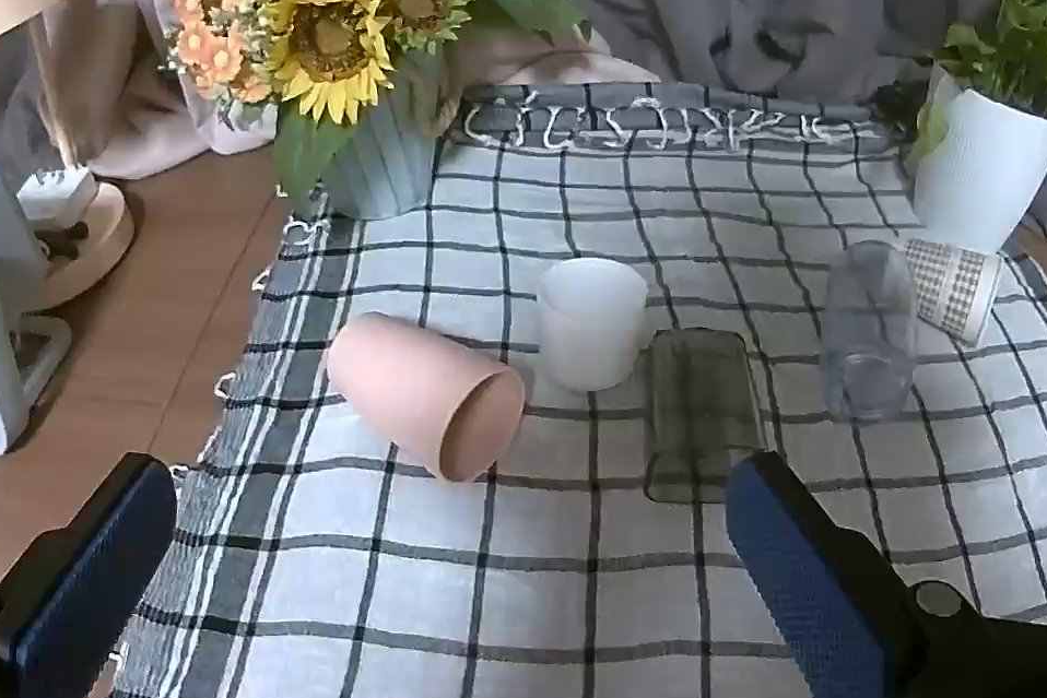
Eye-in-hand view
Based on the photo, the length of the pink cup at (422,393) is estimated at 0.125 m.
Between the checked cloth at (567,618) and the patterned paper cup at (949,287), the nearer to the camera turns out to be the checked cloth.
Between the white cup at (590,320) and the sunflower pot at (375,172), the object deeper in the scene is the sunflower pot.
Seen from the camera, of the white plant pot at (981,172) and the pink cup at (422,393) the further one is the white plant pot.
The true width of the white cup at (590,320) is 0.067 m.
